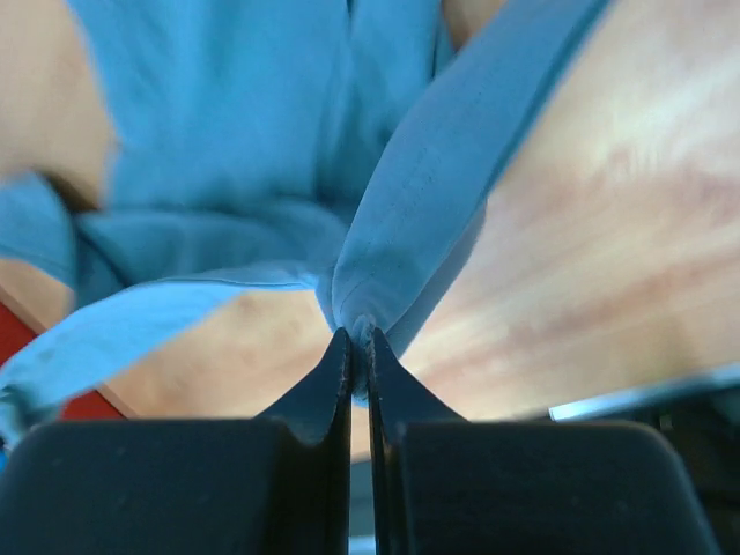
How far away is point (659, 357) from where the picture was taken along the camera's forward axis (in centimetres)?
28.9

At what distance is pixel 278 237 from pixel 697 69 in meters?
0.256

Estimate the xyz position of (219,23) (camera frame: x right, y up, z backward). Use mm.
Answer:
(-86, 150, -263)

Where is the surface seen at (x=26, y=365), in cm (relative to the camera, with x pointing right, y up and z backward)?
(-28.0, -7.5, -36.5)

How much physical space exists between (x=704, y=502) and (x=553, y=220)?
165 mm

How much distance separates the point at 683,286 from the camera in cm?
25.9

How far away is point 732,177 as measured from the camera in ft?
0.729

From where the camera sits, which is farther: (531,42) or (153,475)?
(531,42)

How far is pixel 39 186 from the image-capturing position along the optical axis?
0.394 m

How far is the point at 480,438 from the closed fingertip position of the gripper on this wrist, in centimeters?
11.7

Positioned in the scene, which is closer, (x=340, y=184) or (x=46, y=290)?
(x=340, y=184)

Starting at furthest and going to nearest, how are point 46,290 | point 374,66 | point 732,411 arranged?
point 46,290 → point 732,411 → point 374,66

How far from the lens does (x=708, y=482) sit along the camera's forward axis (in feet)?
0.805

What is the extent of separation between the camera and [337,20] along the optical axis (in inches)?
9.58

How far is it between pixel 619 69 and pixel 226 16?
21.7 cm

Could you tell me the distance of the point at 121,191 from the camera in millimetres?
375

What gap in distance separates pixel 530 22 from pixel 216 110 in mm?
200

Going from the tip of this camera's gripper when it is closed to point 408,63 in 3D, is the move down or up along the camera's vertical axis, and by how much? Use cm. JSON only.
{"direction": "up", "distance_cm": 13.4}

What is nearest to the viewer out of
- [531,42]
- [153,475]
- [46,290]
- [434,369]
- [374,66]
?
[153,475]

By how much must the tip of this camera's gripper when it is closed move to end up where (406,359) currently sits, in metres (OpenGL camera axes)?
(0.035, -0.049, -0.222)

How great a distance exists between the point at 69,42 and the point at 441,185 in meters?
0.309

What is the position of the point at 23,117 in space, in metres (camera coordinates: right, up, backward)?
(-0.294, 0.136, -0.381)

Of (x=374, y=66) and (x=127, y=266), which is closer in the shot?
(x=374, y=66)

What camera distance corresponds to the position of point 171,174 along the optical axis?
344 millimetres

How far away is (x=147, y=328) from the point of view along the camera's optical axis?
377 millimetres

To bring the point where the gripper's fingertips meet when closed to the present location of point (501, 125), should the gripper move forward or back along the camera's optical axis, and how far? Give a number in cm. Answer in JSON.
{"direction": "forward", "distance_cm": 6.2}

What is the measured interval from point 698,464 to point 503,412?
136 mm
